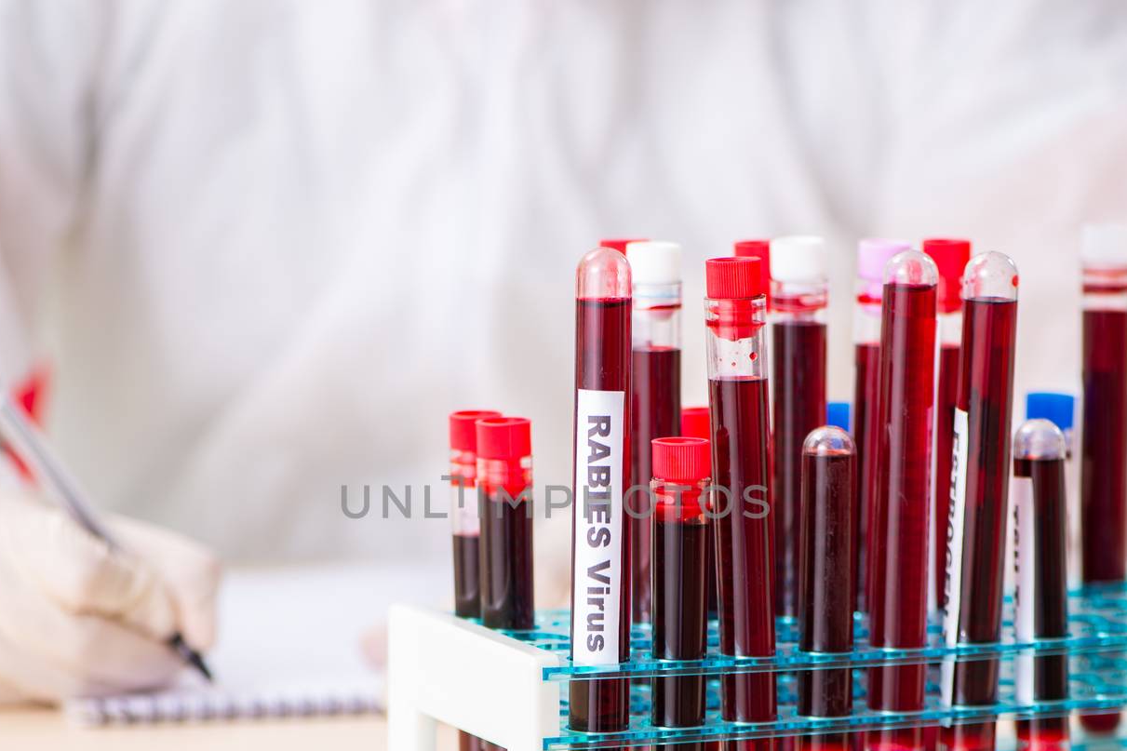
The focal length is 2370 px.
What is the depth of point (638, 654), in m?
0.471
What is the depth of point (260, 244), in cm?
78.2
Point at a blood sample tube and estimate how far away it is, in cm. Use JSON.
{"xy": [598, 537], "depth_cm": 46.2}
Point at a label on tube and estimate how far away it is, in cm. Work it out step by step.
Location: (600, 527)
Opposite edges: (594, 663), (603, 390)
Size in the image = √((603 − 594)² + (663 − 390)²) = 273 px
Physical size ≈ 5.3 cm
Distance from the camera = focal length × physical size ÷ size in the image = 2370 × 5.3 ÷ 273 = 46.0 cm
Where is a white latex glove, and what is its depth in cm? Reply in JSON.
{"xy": [16, 598], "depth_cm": 59.2}
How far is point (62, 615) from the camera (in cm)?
58.9
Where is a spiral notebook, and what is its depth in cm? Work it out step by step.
Location: (286, 648)
Opposite edges: (74, 722), (449, 582)
Size in the image = √((449 − 74)² + (722 − 582)²) = 400 px
Physical size ≈ 11.0 cm
Distance from the camera = focal length × physical size ÷ size in the image = 2370 × 11.0 ÷ 400 = 65.2 cm
